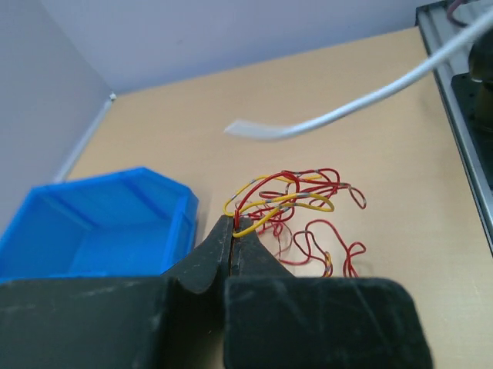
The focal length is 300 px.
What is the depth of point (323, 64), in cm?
56.7
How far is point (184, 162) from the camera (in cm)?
53.4
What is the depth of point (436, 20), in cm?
52.6
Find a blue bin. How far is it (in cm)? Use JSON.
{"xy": [124, 223], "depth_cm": 48.0}
